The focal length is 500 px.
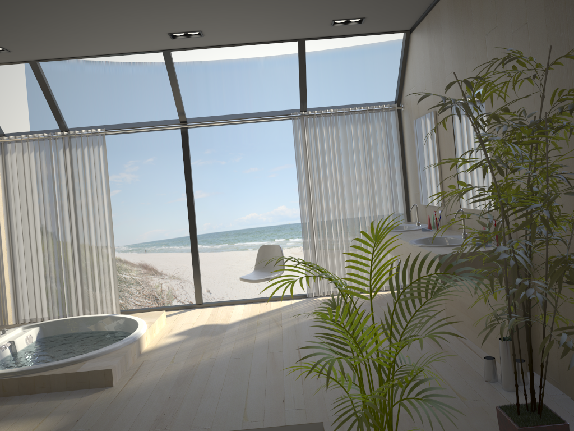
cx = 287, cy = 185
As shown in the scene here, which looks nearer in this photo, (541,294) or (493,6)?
(541,294)

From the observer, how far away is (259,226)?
15922 mm

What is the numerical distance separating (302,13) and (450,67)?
1.33 m

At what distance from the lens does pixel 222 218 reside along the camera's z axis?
51.9 feet

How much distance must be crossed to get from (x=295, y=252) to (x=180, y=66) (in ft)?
22.8

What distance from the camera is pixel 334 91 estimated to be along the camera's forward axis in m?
15.7

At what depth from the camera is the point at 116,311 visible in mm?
5544

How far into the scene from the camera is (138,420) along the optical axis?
288cm

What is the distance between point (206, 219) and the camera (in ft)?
51.7

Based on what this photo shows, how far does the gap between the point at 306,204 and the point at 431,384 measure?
2832mm

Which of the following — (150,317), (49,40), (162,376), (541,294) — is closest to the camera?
(541,294)

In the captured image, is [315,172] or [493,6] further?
[315,172]

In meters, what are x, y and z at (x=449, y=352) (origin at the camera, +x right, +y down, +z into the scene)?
(1.16, 1.19, 3.55)

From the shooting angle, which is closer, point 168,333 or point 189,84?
point 168,333

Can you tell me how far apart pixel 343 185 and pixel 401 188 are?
25.8 inches

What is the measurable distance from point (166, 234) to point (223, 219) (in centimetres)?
184

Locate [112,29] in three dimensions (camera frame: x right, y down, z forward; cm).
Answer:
(-150, -134, 426)

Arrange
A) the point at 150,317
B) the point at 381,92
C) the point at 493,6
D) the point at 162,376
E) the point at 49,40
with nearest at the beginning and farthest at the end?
1. the point at 493,6
2. the point at 162,376
3. the point at 49,40
4. the point at 150,317
5. the point at 381,92

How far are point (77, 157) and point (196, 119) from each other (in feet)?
4.51

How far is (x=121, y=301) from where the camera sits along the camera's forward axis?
1482cm

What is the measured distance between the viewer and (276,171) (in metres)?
15.9

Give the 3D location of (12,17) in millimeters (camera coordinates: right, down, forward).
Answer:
(-2104, -1291, 3804)

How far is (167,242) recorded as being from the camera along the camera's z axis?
15.4 meters
